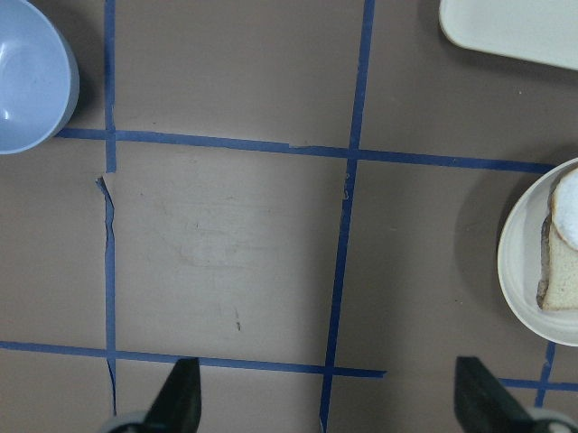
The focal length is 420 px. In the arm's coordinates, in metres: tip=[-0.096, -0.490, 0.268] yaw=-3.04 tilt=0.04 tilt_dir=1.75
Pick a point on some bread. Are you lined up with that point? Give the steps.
Bread: pixel (558, 284)
Spot straight below the gripper: (304, 233)
Error right in the image ~ 0.256 m
Error up in the image ~ -0.055 m
Image right, in the arm's axes = (cos(yaw), sin(yaw)) = (cos(-3.04), sin(-3.04)) = (-0.995, -0.101)
Image up, in the arm's axes = (-sin(yaw), cos(yaw)) = (0.101, -0.995)
Move = error right * image right + error up * image up = 0.256 * (-0.995, -0.101) + (-0.055) * (0.101, -0.995) = (-0.260, 0.029) m
Target = tip + move = (-0.096, -0.490) + (-0.260, 0.029) = (-0.356, -0.461) m
Distance to move = sqrt((-0.260)**2 + 0.029**2) = 0.262 m
Lined up (within 0.02 m)? 0.262 >= 0.02, so no
